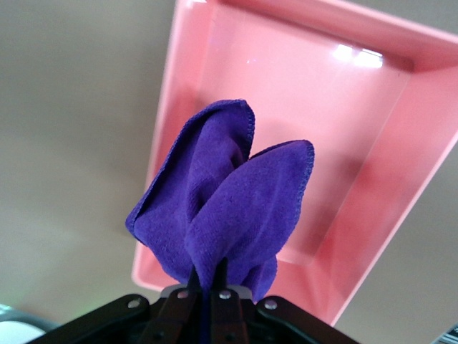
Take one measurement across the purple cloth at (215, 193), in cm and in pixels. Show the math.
Actual size ≈ 10.7 cm
Opposite edges: (165, 162), (287, 238)
Size in pixels = sqrt((287 - 165)^2 + (238 - 162)^2) = 144 px
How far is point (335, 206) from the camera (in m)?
0.367
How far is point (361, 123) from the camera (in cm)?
31.9
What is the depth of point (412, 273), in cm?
40.3
